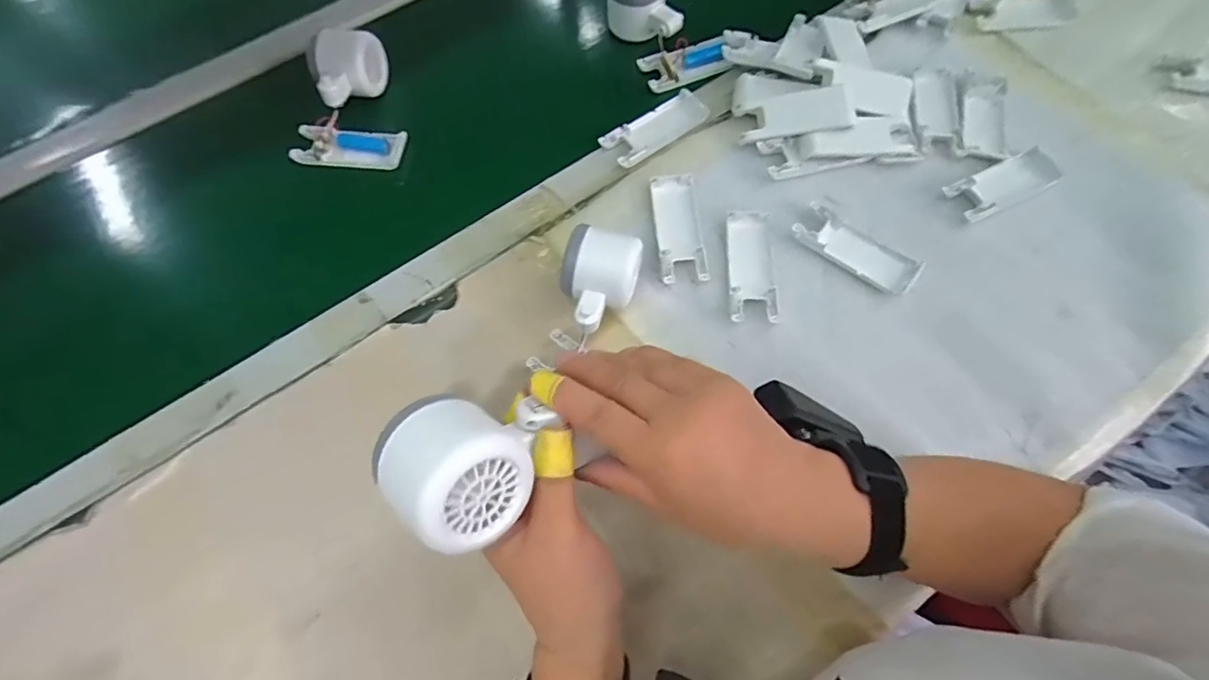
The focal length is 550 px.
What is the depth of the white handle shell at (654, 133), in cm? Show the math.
Opposite edges: (617, 162), (708, 108)
Real size ≈ 10.1 cm
Apparent size = √((708 − 617)² + (162 − 108)²) = 106 px
Distance from the camera = focal length × real size ÷ apparent size = 550 × 10.1 ÷ 106 = 52.4 cm
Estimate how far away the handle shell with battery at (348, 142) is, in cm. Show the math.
Opposite edges: (298, 132), (407, 140)
Real size ≈ 10.7 cm
Apparent size = √((407 − 298)² + (140 − 132)²) = 109 px
Distance from the camera = focal length × real size ÷ apparent size = 550 × 10.7 ÷ 109 = 54.0 cm
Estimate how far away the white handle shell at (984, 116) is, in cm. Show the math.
Opposite edges: (982, 76), (985, 159)
Real size ≈ 7.7 cm
Apparent size = √((985 − 982)² + (159 − 76)²) = 83 px
Distance from the camera = focal length × real size ÷ apparent size = 550 × 7.7 ÷ 83 = 51.0 cm
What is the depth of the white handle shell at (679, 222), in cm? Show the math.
Opposite edges: (660, 176), (673, 283)
Real size ≈ 9.4 cm
Apparent size = √((673 − 660)² + (283 − 176)²) = 108 px
Distance from the camera = focal length × real size ÷ apparent size = 550 × 9.4 ÷ 108 = 47.9 cm
